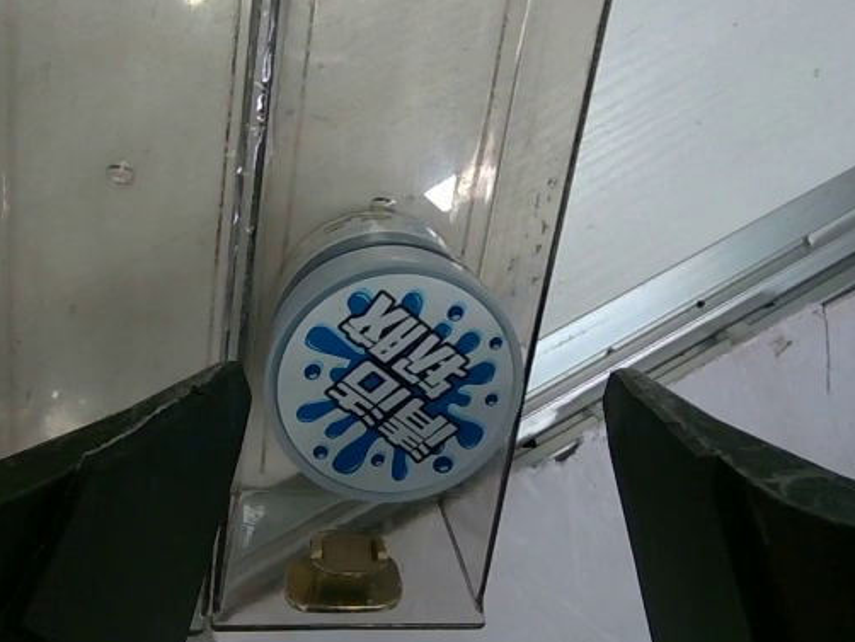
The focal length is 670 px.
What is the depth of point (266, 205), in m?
0.213
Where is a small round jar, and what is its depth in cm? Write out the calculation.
Pixel: (394, 358)
Edge pixels: (284, 452), (476, 278)
Size in the image = √((476 - 284)² + (452 - 278)²) = 259 px
Physical size ≈ 6.3 cm
Distance = focal length · physical size / size in the image = 670 · 6.3 / 259 = 16.3 cm
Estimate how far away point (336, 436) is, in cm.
16.4
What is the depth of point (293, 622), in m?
0.192
